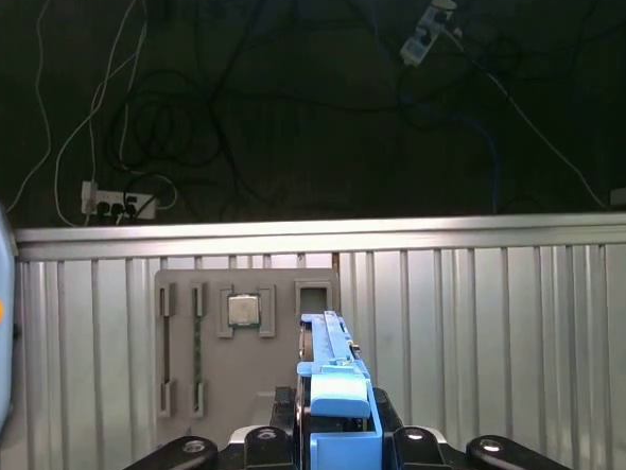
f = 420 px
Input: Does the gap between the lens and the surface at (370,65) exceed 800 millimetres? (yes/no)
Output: Yes
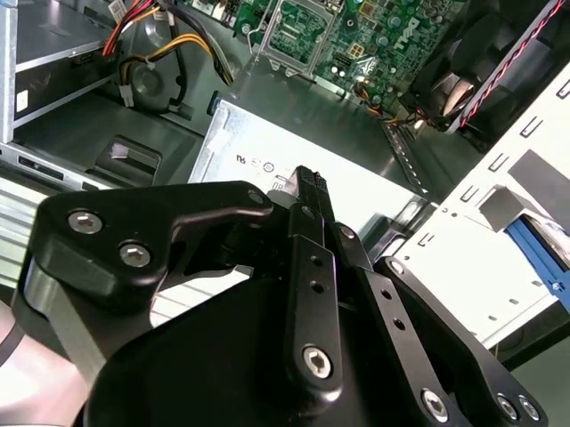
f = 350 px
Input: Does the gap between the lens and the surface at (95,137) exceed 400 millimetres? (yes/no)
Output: No
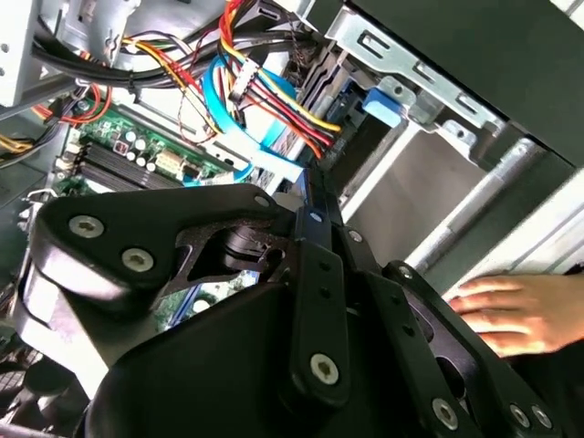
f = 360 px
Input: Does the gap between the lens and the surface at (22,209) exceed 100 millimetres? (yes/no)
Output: Yes
